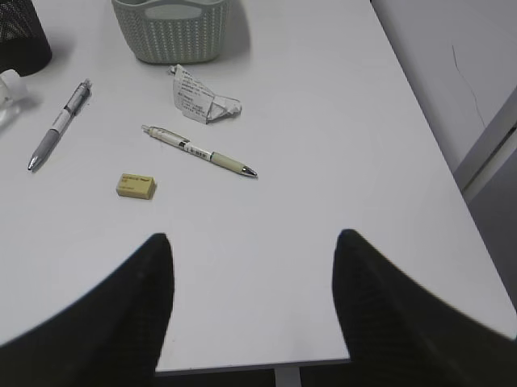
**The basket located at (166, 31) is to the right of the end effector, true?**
no

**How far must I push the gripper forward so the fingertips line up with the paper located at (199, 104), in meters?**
~0.36 m

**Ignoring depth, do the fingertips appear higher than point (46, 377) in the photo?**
yes

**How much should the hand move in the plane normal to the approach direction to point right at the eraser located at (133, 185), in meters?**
left: 0.12 m; down: 0.10 m

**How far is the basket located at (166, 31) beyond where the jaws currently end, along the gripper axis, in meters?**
~0.42 m

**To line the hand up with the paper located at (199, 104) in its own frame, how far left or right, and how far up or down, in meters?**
left: 0.06 m; down: 0.04 m

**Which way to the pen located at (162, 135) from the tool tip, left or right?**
left

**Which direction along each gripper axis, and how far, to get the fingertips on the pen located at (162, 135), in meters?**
left: 0.10 m; down: 0.07 m; forward: 0.33 m

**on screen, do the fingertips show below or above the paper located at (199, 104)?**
below

